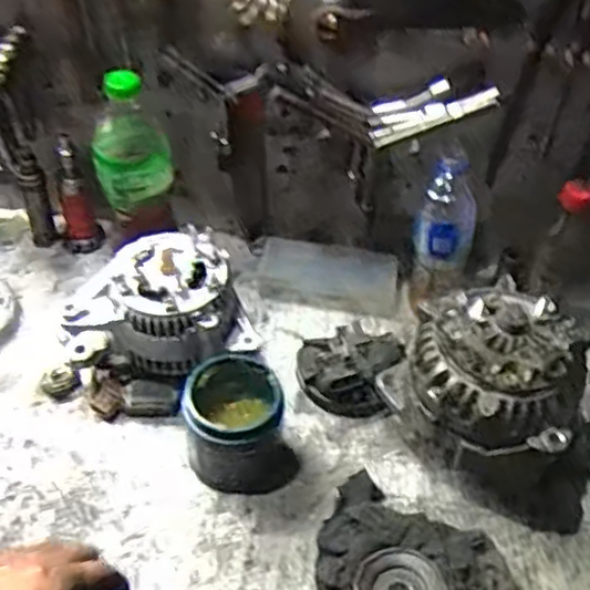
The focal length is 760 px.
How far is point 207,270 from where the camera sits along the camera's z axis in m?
0.753

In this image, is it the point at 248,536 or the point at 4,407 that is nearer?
the point at 248,536

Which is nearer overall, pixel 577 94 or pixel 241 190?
pixel 577 94

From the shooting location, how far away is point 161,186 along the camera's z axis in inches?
30.79

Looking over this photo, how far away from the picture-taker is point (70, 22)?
2.618 ft

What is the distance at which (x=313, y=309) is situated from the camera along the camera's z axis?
892mm

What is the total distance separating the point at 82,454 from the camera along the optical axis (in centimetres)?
74.4

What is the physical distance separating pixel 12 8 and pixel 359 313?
49.4 cm

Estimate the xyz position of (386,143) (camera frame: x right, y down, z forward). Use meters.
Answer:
(0.092, -0.153, 0.772)

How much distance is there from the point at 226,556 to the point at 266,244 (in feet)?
1.267

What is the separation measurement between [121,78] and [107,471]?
376 millimetres

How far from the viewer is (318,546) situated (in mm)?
688

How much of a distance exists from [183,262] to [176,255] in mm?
10

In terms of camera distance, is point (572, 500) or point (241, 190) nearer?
point (572, 500)

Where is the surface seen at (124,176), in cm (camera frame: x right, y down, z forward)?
(-17.0, -11.8, 75.8)

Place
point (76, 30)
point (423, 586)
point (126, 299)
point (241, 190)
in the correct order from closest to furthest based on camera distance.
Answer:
1. point (423, 586)
2. point (126, 299)
3. point (76, 30)
4. point (241, 190)

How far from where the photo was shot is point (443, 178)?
2.538 feet

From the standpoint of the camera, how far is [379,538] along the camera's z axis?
2.218ft

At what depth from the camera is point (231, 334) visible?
29.86 inches

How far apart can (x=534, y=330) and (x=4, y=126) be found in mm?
545

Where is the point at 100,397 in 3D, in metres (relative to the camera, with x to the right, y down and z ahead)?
(-0.200, 0.106, 0.780)

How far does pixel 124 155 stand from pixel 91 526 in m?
0.383

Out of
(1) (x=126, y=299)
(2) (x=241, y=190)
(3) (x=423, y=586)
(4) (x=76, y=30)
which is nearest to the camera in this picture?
(3) (x=423, y=586)
